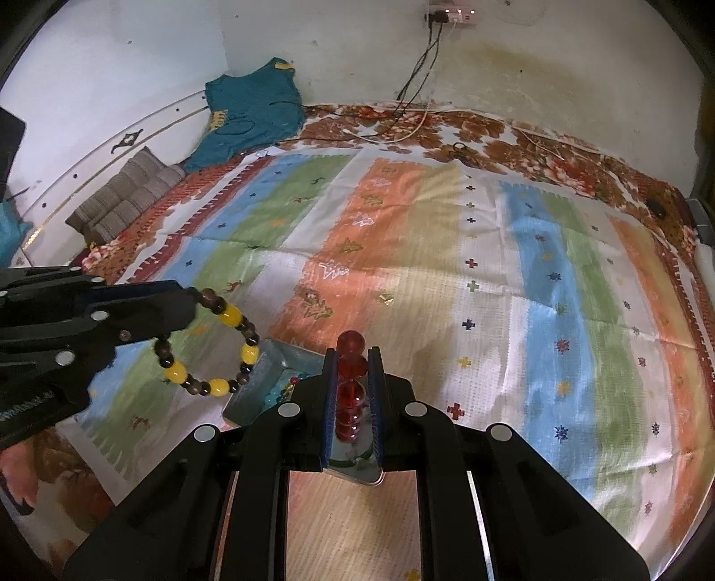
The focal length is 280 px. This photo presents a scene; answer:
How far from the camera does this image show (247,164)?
0.684 m

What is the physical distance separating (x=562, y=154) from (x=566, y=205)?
294 millimetres

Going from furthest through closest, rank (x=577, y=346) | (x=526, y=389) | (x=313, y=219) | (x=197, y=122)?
(x=197, y=122), (x=313, y=219), (x=577, y=346), (x=526, y=389)

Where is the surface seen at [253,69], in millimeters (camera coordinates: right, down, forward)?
(-454, -978, 838)

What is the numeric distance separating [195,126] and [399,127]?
808 millimetres

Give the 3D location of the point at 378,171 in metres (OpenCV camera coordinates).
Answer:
(0.049, -0.271, 0.575)

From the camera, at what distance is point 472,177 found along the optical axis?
54.7 centimetres

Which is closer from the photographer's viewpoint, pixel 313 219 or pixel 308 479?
pixel 308 479

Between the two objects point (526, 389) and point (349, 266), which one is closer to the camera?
point (526, 389)

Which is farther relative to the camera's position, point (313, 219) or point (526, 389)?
point (313, 219)

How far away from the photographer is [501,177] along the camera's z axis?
0.572 meters

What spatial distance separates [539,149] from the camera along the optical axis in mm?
628

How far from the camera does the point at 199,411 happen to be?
0.247 metres

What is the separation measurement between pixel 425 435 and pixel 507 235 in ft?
1.477

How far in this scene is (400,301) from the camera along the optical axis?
0.349 metres

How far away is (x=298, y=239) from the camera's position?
0.437m

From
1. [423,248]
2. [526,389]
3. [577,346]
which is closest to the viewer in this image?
[526,389]

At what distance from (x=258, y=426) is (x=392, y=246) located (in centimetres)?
37.2

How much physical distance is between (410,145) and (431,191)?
0.264m

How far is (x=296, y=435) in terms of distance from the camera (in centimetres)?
7.0

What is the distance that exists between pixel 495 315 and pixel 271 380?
10.79 inches

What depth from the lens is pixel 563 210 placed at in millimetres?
478

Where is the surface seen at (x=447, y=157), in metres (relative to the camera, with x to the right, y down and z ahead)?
(0.238, -0.358, 0.638)
